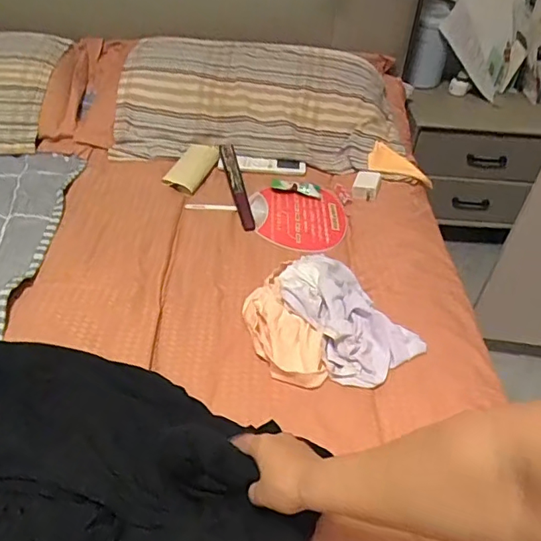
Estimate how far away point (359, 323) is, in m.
0.780
